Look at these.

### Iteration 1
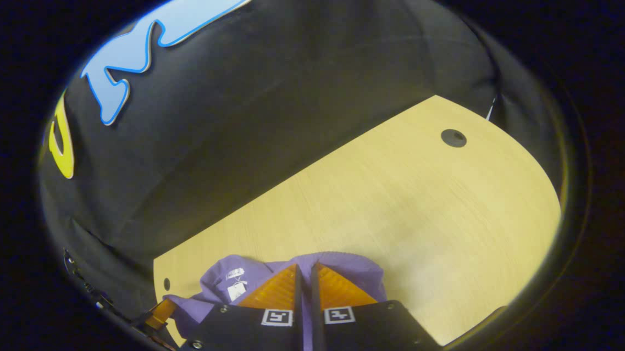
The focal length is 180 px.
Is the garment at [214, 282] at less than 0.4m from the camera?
yes
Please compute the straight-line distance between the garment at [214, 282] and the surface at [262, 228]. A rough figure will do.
0.16m
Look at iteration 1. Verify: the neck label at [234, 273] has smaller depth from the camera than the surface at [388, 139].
yes

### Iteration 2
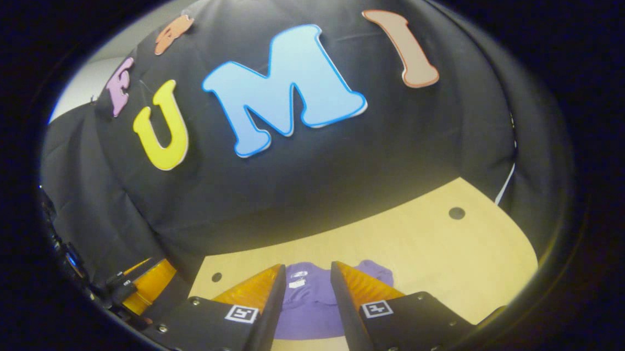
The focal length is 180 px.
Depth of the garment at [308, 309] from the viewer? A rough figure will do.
0.29m
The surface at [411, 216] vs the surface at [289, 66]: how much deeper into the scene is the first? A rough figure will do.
0.14m
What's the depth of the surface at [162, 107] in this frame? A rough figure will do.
0.36m
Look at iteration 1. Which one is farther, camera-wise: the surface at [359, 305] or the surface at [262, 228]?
the surface at [262, 228]
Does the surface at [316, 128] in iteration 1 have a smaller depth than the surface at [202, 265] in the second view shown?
yes
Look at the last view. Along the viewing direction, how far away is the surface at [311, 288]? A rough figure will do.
0.35m
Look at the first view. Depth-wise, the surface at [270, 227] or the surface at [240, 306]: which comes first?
the surface at [240, 306]
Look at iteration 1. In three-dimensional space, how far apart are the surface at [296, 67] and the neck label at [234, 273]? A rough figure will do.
0.41m
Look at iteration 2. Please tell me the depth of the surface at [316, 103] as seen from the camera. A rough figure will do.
0.38m
